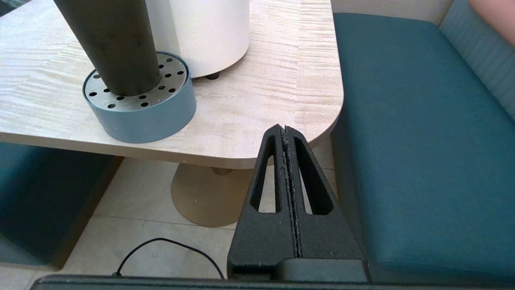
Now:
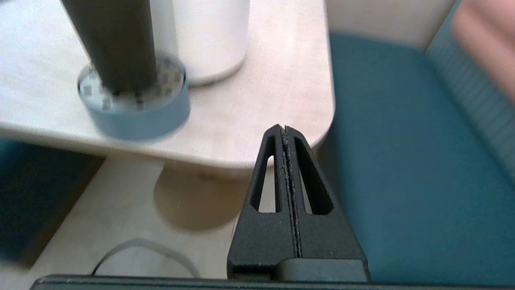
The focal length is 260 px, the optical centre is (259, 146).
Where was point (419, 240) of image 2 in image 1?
[441, 225]
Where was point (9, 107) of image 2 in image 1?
[24, 115]
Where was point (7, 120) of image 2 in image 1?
[23, 128]
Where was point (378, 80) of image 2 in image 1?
[391, 62]
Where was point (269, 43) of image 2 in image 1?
[273, 32]
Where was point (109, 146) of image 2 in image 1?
[119, 146]
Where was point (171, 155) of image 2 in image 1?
[179, 152]
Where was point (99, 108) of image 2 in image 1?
[104, 107]
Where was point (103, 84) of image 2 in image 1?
[106, 85]
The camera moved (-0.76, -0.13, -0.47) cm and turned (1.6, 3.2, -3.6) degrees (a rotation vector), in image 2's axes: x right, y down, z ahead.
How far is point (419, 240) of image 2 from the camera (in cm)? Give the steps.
In image 1: (441, 225)
Lens distortion: small
With the camera's turn undone = (441, 225) rotated by (-1.6, -3.2, 3.6) degrees = (416, 241)
Disparity in x = 416 − 419 = -3 px, too small to triangulate
Estimated depth ≈ 56.8 cm
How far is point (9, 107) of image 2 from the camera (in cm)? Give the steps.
In image 1: (24, 115)
Lens distortion: small
With the camera's turn undone = (24, 115) rotated by (-1.6, -3.2, 3.6) degrees = (0, 105)
Disparity in x = 0 − 9 = -9 px, too small to triangulate
Estimated depth ≈ 31.4 cm
